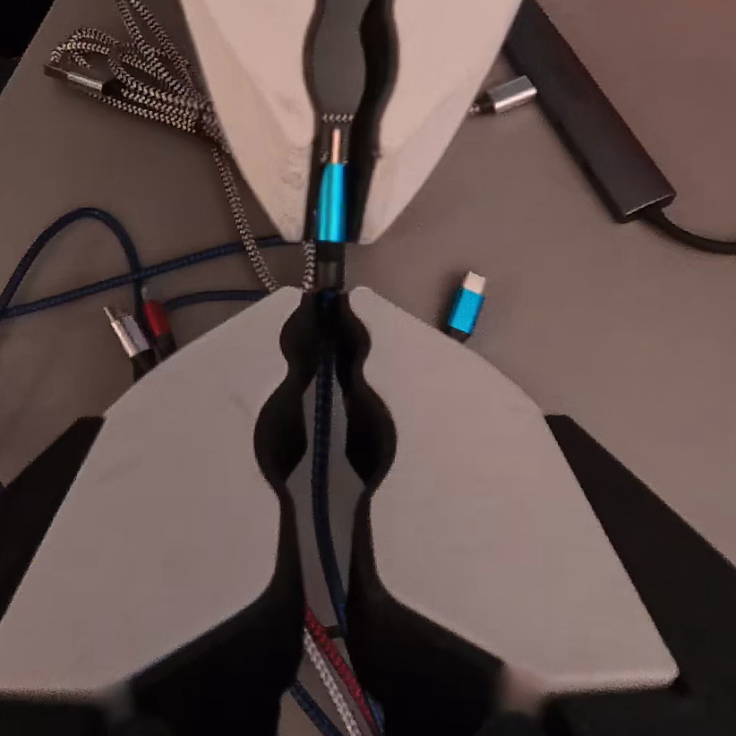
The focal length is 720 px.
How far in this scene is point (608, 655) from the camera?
6.9 cm

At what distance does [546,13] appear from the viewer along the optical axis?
0.986 feet

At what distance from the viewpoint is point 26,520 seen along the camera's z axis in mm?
80

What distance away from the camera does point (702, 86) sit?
0.284m

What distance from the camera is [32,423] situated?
9.57 inches

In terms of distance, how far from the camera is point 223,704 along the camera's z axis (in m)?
0.072
